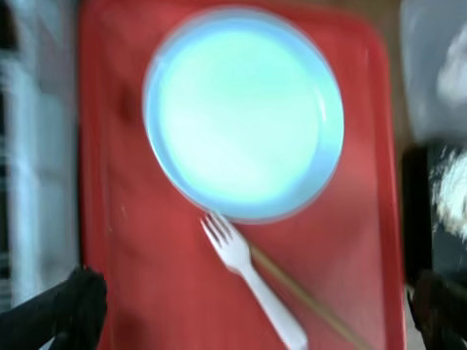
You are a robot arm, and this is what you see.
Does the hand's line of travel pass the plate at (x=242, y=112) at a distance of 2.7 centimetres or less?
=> yep
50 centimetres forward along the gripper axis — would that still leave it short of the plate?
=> nope
